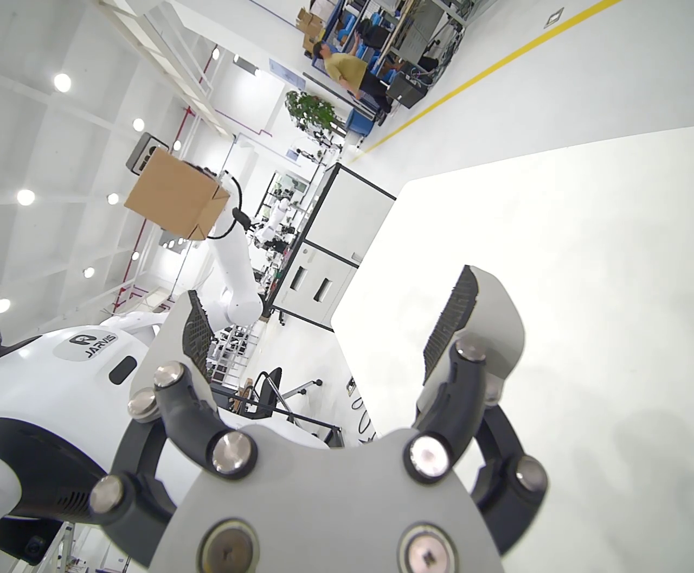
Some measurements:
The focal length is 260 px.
Input: Report the point-to-point distance between the spot at pixel (415, 37) and the spot at pixel (306, 152). Measure in feet. Roughly is fine. Reply in plain English.
Output: ~10 feet
Input: What depth would a depth sensor at the camera report for the spot at pixel (272, 386), in feet? Roughly is fine. Reply in plain English.
Output: About 7 feet from the camera.
Input: Estimate how far from the lens the spot at pixel (306, 152) is. Measure in feet. Roughly is fine. Reply in plain English.
Output: The depth is 20 feet.
